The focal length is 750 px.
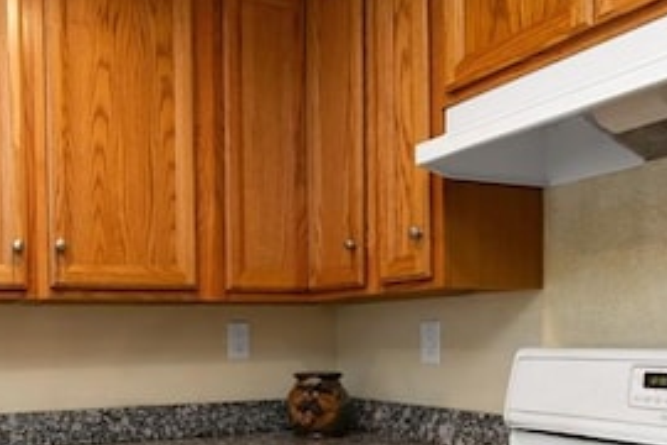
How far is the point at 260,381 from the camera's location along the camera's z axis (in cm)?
244

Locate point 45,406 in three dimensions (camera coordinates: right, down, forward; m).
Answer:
(-0.83, 0.53, 2.03)

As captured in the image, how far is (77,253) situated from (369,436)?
3.39 ft

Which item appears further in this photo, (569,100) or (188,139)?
(188,139)

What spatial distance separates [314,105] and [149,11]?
529 mm

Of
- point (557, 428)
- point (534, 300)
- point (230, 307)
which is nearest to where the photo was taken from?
point (557, 428)

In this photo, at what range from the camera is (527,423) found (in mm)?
1716

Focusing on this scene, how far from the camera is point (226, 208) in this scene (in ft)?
6.93

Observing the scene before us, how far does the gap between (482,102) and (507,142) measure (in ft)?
0.43

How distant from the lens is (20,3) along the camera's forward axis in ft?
6.10

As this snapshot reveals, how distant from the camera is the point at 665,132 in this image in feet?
5.16

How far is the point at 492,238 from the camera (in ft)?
6.21

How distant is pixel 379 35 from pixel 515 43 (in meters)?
0.47

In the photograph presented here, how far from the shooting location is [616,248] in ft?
5.92

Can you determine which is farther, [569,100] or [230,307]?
[230,307]

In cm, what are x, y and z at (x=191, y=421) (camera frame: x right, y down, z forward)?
(-44, 61, 224)

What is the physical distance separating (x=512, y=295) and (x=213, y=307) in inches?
35.4

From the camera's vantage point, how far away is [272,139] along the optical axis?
223 cm

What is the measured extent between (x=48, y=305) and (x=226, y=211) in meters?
0.58

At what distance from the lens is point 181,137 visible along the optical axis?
6.76 feet

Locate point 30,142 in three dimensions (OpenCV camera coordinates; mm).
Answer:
(-752, -203, 1821)

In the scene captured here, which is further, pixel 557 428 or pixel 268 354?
pixel 268 354

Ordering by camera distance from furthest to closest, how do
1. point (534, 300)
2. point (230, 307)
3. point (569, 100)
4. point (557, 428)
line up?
point (230, 307)
point (534, 300)
point (557, 428)
point (569, 100)
